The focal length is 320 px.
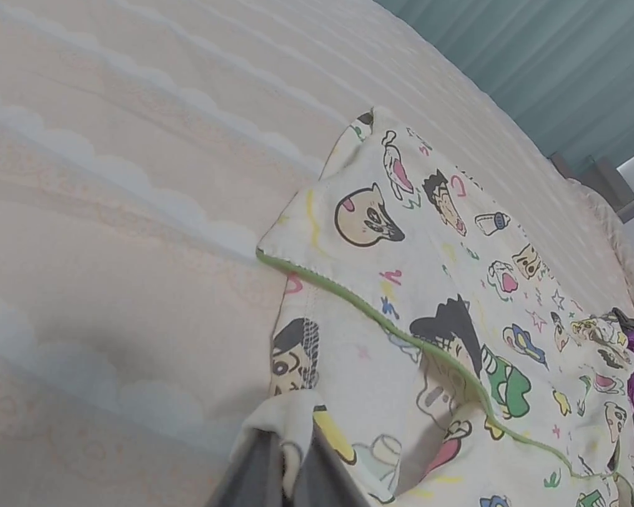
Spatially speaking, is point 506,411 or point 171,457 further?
point 506,411

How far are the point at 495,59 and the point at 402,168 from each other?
1457mm

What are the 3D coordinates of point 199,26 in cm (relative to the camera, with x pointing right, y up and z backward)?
(-9.1, 18.3, -21.6)

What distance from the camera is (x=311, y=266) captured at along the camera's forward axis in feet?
0.46

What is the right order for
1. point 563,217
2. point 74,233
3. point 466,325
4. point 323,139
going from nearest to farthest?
point 74,233
point 466,325
point 323,139
point 563,217

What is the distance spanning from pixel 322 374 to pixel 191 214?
83mm

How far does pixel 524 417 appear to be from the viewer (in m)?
0.16

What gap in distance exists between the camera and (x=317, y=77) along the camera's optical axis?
270 millimetres

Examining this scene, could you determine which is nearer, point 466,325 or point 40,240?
point 40,240

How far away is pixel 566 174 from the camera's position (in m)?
1.47

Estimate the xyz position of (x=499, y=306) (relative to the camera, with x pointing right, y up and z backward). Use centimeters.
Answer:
(14.5, -4.1, -23.8)

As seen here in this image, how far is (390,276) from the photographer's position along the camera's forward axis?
6.05 inches

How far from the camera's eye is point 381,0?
109.4 cm

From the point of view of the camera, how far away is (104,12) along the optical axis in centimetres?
16.6

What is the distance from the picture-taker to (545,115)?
1.38m

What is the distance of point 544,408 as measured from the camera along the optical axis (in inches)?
6.54

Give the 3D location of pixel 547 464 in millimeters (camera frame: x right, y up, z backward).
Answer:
(138, -122, -147)

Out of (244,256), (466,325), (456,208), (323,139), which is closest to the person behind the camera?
(244,256)

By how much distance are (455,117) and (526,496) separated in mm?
500

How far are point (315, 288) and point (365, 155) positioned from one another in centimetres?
10.3

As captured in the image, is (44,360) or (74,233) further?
(74,233)

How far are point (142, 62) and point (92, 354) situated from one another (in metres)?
0.17

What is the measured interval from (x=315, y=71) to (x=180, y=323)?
0.858 ft
